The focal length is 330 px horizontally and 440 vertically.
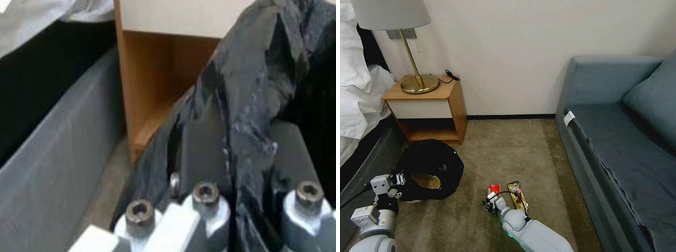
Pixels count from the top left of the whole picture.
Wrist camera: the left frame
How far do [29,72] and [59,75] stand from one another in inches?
3.38

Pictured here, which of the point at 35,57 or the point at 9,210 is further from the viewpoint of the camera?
the point at 35,57

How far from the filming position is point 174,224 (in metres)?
0.081

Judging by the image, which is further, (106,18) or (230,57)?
(106,18)

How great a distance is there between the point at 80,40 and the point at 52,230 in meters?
0.300

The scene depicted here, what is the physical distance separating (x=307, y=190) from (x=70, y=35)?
66.8 cm

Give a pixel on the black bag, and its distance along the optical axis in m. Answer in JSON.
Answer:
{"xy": [250, 145], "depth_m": 0.102}

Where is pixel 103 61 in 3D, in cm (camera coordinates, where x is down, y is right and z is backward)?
(-11.9, -15.2, -82.1)

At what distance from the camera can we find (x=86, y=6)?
0.700 m

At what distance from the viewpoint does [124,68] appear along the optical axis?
0.736 metres

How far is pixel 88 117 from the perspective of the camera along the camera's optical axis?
74.2cm

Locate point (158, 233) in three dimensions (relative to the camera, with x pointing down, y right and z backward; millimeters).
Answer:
(19, -2, -79)

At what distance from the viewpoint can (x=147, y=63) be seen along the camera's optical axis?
83.8 centimetres

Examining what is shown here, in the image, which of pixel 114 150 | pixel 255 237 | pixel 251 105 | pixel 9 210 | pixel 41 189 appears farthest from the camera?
pixel 114 150

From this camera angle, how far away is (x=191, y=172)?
0.099 meters

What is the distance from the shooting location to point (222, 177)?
96mm

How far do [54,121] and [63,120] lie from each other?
18 millimetres

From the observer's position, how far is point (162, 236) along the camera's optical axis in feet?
0.255
